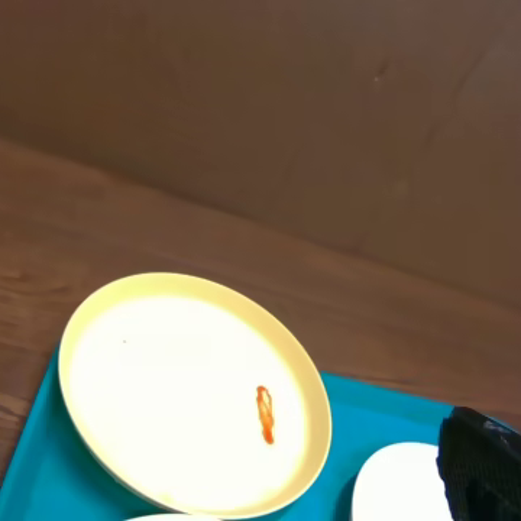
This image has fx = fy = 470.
[request] how far to the tray seen at x=58, y=486 from the fingertips
Measure in centimeters. Round it. Answer in JSON.
[reply] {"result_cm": 19}
[request] how far away is the yellow plate seen at x=174, y=346 from the camera in this shot
Measure in centimeters. Round it. Answer in JSON.
[reply] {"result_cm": 34}
[request] sideways offset the yellow plate seen at x=174, y=346 vs gripper
Measure in centimeters. Round it. Answer in JSON. Positive means right.
[reply] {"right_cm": -3}
